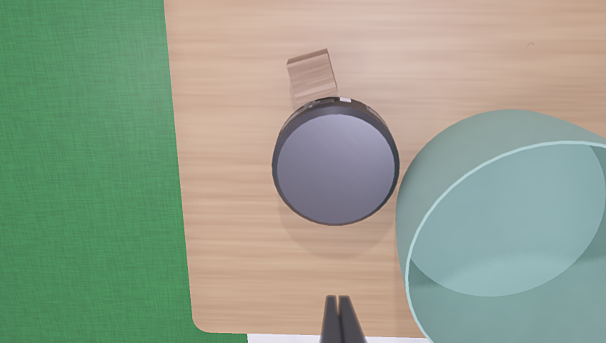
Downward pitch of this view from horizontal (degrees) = 68
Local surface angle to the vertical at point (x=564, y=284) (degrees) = 7
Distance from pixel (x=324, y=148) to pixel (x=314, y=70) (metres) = 0.050
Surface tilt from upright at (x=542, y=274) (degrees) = 90
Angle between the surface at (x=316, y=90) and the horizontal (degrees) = 0
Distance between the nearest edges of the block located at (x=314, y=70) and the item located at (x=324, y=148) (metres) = 0.004
